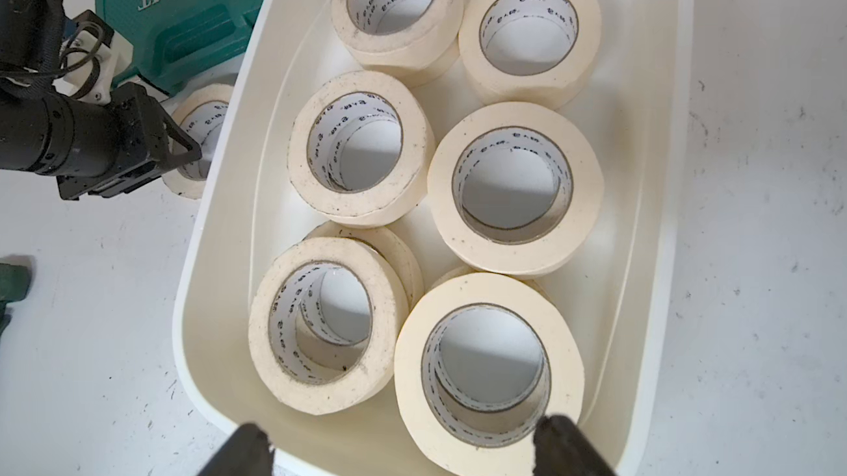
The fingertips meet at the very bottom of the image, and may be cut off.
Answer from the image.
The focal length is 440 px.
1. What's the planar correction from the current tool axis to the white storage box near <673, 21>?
right: 187 millimeters and up: 58 millimeters
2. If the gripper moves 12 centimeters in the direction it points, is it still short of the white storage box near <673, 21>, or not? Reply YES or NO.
YES
